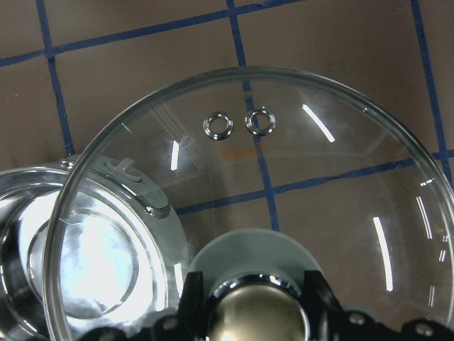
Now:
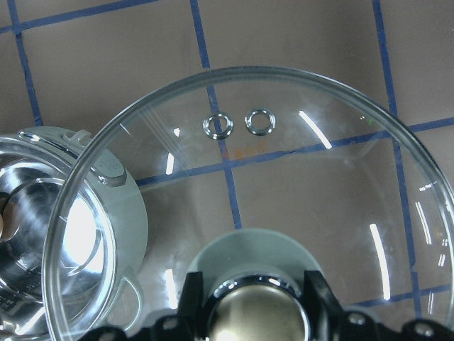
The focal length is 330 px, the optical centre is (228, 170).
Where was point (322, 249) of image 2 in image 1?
[371, 279]
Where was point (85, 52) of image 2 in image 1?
[121, 77]
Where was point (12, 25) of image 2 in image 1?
[45, 49]
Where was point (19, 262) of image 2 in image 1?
hidden
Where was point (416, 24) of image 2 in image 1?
out of view
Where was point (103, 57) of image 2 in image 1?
[139, 82]
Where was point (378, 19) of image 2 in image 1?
[421, 41]
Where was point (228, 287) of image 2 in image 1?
moved
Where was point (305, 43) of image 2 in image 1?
[348, 66]
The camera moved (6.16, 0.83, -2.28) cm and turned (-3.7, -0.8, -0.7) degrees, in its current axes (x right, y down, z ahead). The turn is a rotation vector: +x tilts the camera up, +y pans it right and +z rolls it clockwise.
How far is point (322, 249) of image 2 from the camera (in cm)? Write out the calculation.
Match in image 1: (371, 279)
Lens distortion: small
Corrected for the turn = (371, 279) rotated by (3.7, 0.8, 0.7) degrees = (373, 258)
Shift in x = 373 - 322 = 51 px
Pixels from centre = 373 - 228 = 145 px
Depth = (focal length * move right - pixels from centre * move ahead) / shift = (330 * 6.16 - 145 * (-2.28)) / 51 = (2032.8 - (-330.6)) / 51 = 2363.4 / 51 = 46.3 cm
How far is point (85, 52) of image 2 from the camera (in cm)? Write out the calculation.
Match in image 1: (121, 77)
Lens distortion: small
Corrected for the turn = (121, 77) rotated by (3.7, 0.8, 0.7) degrees = (125, 53)
Shift in x = 125 - 85 = 40 px
Pixels from centre = 125 - 228 = -103 px
Depth = (focal length * move right - pixels from centre * move ahead) / shift = (330 * 6.16 - (-103) * (-2.28)) / 40 = (2032.8 - 234.84) / 40 = 1797.96 / 40 = 44.9 cm
